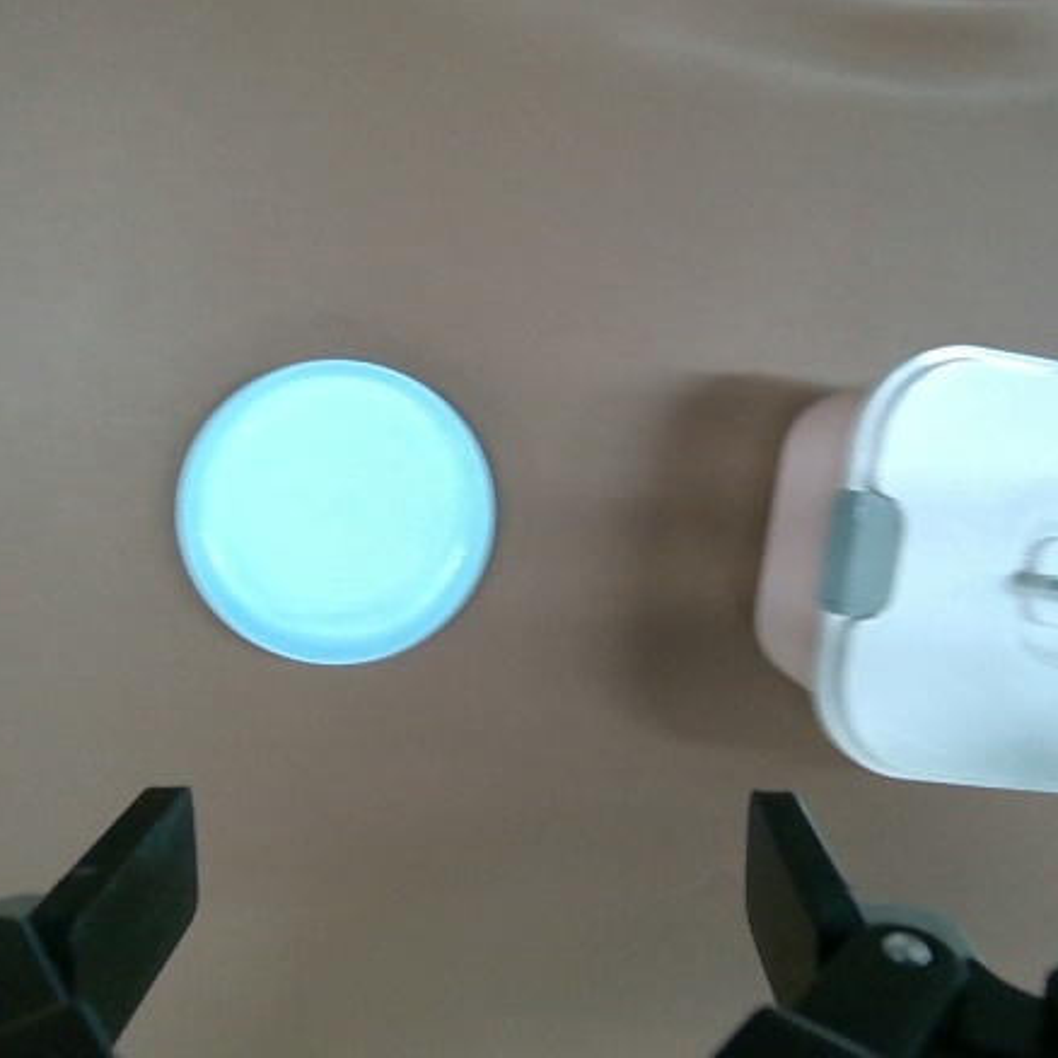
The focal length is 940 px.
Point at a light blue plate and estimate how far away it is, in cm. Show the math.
Location: (336, 489)
Edge pixels: (177, 512), (493, 512)
Span in pixels = 493 - 177 = 316 px
Actual span: about 19.0 cm
Distance from the camera = focal length * actual span / span in pixels = 940 * 19.0 / 316 = 56.5 cm
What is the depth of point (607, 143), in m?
0.60
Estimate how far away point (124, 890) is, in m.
0.12
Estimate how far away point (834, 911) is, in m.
0.12
